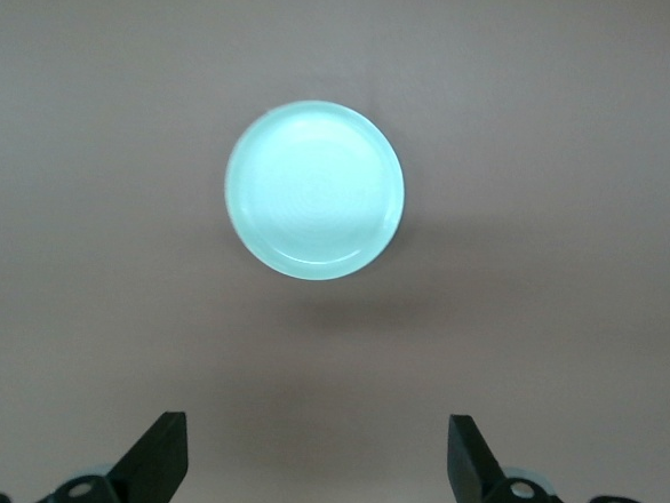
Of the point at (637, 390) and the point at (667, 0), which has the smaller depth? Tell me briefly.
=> The point at (667, 0) is in front.
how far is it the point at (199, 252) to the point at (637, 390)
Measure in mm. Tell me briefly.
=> Looks like 525 millimetres.
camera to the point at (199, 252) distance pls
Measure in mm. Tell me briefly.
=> Close to 495 millimetres.
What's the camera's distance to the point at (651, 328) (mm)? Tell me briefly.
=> It's about 481 millimetres away.
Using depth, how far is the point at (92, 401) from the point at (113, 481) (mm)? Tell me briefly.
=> 507 millimetres
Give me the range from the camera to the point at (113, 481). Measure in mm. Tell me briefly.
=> The point at (113, 481) sits about 113 millimetres away.
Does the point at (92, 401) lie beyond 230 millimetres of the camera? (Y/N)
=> Y
